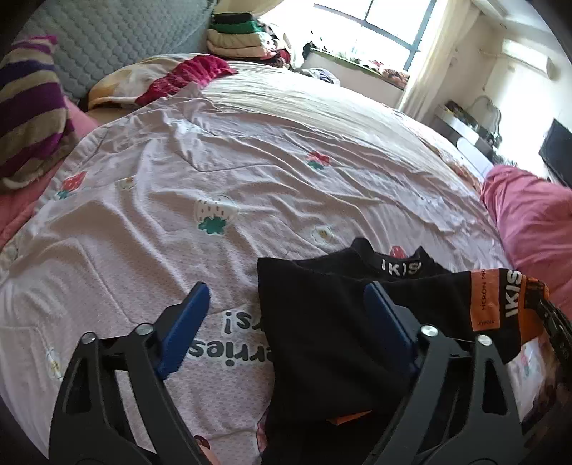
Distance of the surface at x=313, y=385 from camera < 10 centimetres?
no

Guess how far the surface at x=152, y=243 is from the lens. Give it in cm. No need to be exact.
22 centimetres

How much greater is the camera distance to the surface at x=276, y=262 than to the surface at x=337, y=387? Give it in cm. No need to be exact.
8 centimetres

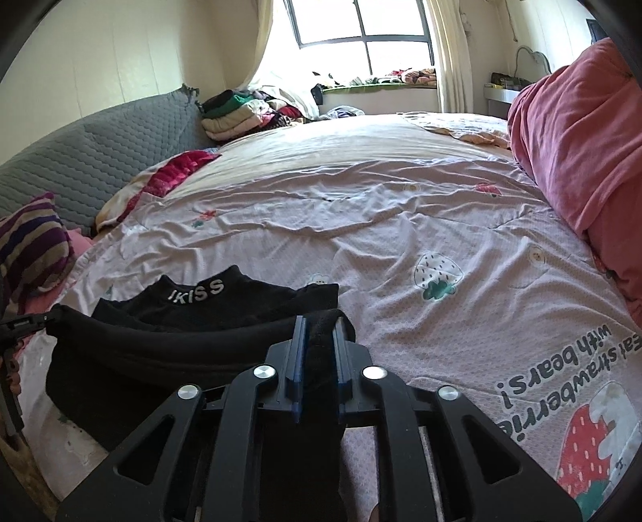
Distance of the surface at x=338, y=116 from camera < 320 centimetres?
yes

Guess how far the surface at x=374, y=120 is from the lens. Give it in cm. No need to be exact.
115 centimetres

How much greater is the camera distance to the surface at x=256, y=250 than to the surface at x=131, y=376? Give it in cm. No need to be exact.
22 centimetres

